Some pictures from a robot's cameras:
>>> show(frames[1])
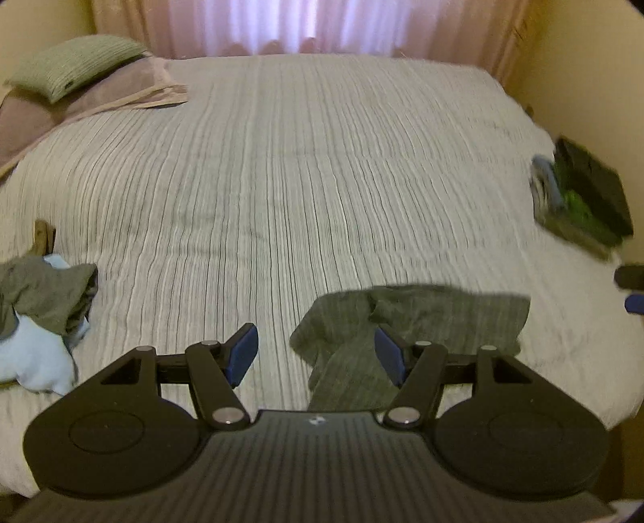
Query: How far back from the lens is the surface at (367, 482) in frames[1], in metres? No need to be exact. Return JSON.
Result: {"estimate_m": 0.04}
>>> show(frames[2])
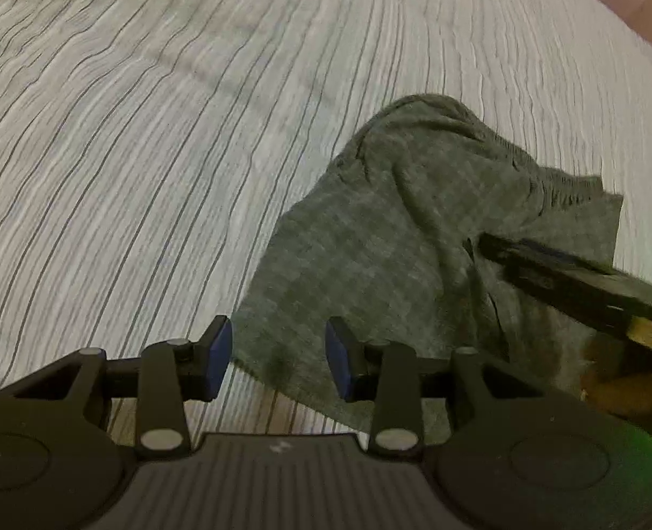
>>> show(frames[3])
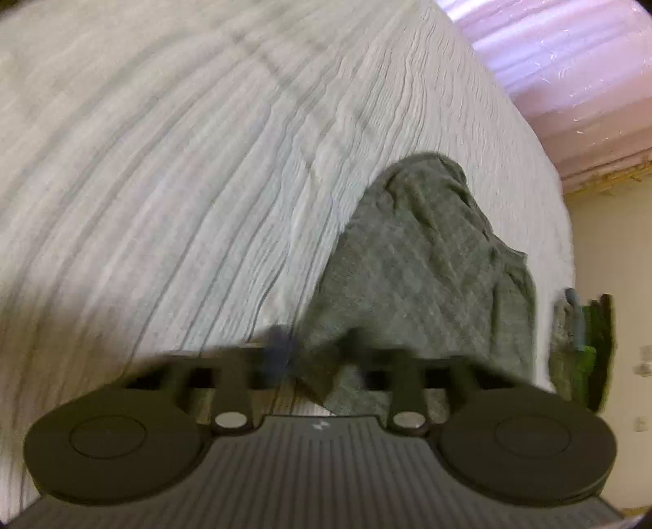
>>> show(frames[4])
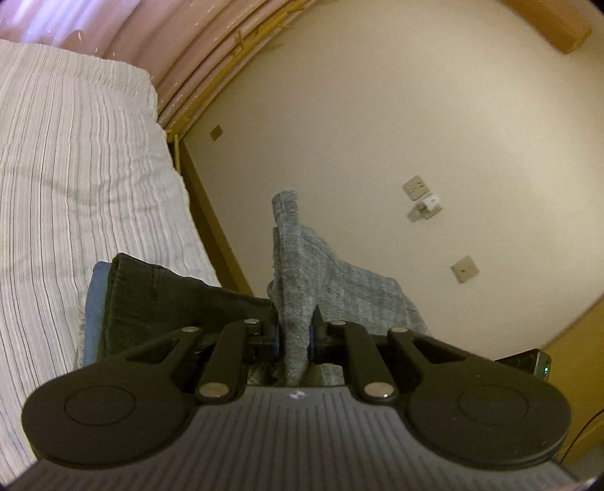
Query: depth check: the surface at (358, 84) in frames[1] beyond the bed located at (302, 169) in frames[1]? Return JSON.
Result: {"estimate": true}
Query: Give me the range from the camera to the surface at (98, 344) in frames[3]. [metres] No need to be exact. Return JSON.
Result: {"estimate_m": 0.10}
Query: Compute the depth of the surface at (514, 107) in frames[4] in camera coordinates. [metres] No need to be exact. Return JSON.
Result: {"estimate_m": 0.87}
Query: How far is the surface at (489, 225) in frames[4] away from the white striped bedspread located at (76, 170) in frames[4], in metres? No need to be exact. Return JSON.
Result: {"estimate_m": 1.33}
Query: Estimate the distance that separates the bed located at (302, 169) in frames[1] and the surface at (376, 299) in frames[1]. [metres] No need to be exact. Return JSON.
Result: {"estimate_m": 0.33}
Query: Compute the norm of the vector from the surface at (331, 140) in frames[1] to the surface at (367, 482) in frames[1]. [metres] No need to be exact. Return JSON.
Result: {"estimate_m": 0.73}
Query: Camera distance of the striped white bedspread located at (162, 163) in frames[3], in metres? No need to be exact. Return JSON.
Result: {"estimate_m": 0.13}
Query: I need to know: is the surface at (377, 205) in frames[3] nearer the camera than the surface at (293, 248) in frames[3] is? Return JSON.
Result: {"estimate": false}
